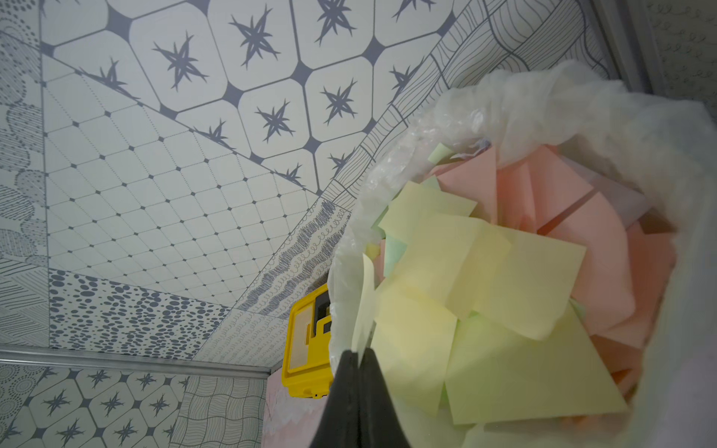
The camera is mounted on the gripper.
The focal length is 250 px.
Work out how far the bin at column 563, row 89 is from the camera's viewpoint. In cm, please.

About 12.4 centimetres

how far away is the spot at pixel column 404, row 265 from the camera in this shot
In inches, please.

About 7.1 inches

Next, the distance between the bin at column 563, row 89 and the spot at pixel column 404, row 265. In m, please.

About 0.126 metres

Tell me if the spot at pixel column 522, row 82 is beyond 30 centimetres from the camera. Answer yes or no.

No

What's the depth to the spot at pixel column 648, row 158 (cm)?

About 9.6 centimetres

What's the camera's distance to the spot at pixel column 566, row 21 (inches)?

About 11.7 inches

